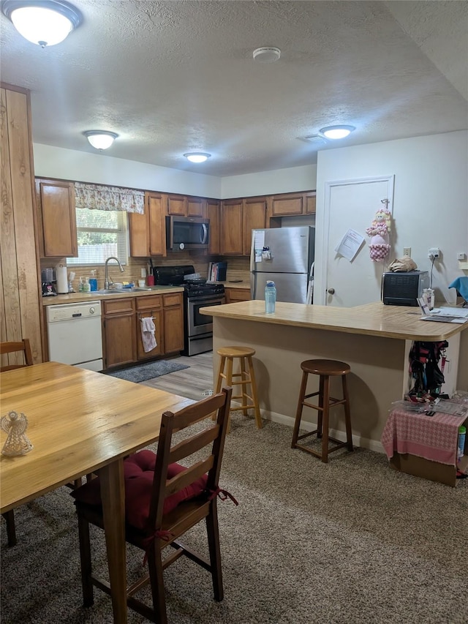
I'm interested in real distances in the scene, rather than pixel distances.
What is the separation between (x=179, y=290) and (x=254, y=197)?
1.84 metres

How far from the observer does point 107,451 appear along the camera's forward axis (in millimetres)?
1308

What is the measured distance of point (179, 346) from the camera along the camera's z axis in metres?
5.62

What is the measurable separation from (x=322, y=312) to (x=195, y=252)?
3644 millimetres

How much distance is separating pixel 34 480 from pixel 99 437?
280 mm

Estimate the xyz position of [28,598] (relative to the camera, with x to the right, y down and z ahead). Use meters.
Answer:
(-0.80, 1.12, 1.64)

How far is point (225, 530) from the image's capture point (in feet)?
6.79

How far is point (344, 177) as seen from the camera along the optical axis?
15.5 feet

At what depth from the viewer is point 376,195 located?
454 centimetres

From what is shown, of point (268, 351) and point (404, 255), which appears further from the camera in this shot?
point (404, 255)

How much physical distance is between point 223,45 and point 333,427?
2.58 m

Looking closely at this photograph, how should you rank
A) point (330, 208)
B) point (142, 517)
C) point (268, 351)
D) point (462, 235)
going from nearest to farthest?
1. point (142, 517)
2. point (268, 351)
3. point (462, 235)
4. point (330, 208)

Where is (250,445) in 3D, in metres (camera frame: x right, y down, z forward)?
(0.12, 0.94, 2.96)

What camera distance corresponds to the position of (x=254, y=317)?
3137mm

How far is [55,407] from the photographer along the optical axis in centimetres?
168

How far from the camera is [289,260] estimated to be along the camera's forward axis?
545 cm

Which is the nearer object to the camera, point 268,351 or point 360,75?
point 360,75

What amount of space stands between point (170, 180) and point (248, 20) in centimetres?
389

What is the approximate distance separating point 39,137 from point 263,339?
9.94 ft

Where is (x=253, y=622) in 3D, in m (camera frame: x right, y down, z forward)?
(0.07, 1.13, 1.53)

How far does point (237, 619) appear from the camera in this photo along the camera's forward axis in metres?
1.54

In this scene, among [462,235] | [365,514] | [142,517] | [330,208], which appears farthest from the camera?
[330,208]

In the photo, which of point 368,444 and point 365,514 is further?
point 368,444
